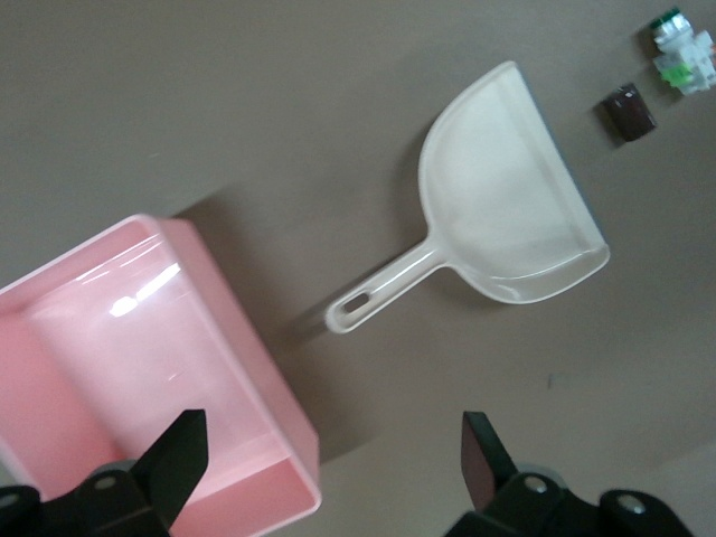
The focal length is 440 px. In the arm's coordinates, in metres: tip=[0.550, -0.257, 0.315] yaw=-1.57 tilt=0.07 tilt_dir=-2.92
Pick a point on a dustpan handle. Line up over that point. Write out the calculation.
Dustpan handle: at (374, 293)
Going straight down, the gripper lands at: (346, 297)
Offset right in the picture ≈ 0.027 m
Offset up in the picture ≈ 0.004 m
Picture right, in the arm's axes = (cos(yaw), sin(yaw)) = (cos(-1.57), sin(-1.57)) = (0.001, -1.000)
Picture up, in the arm's axes = (-sin(yaw), cos(yaw)) = (1.000, 0.001)
Move = offset right × picture right + offset up × picture up = 0.027 × (0.001, -1.000) + 0.004 × (1.000, 0.001) = (0.004, -0.027) m
Target = tip + move = (0.550, -0.257) + (0.004, -0.027) = (0.554, -0.284) m
Length of the move = √(0.004² + (-0.027)²) = 0.027 m
Lined up to begin with (within 0.02 m)? 0.027 ≥ 0.02, so no
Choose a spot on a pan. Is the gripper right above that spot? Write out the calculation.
Pan: at (510, 223)
Going straight down, the gripper lands at: (346, 297)
Offset right in the picture ≈ 0.177 m
Offset up in the picture ≈ 0.064 m
Picture right, in the arm's axes = (cos(yaw), sin(yaw)) = (cos(-1.57), sin(-1.57)) = (0.001, -1.000)
Picture up, in the arm's axes = (-sin(yaw), cos(yaw)) = (1.000, 0.001)
Move = offset right × picture right + offset up × picture up = 0.177 × (0.001, -1.000) + 0.064 × (1.000, 0.001) = (0.064, -0.177) m
Target = tip + move = (0.550, -0.257) + (0.064, -0.177) = (0.614, -0.434) m
Length of the move = √(0.064² + (-0.177)²) = 0.188 m
Lined up (within 0.02 m)? 0.188 ≥ 0.02, so no
